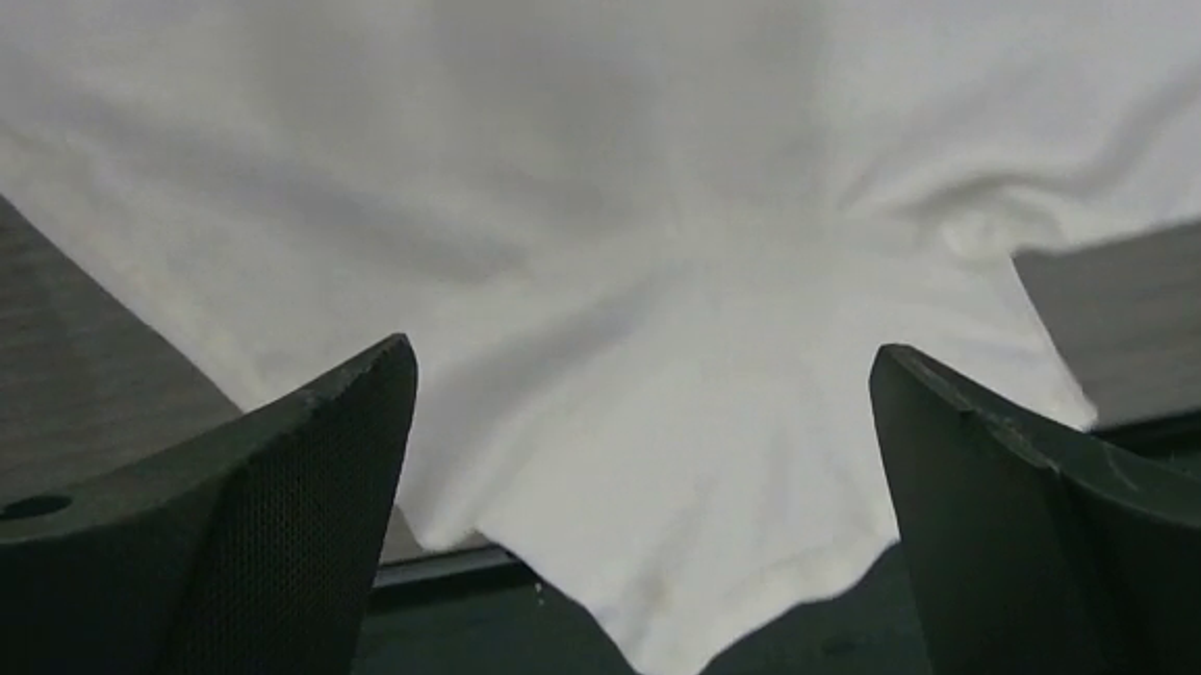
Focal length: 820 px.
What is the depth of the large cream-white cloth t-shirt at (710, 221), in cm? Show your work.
Real span ≈ 32.5 cm
Edges: (36, 221), (1172, 221)
Apparent span = 1172 - 36 = 1136 px
Distance from the camera = focal length × real span / apparent span = 820 × 32.5 / 1136 = 23.5 cm
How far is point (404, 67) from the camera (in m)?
0.209
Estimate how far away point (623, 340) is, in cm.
24.8
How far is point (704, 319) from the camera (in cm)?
24.8
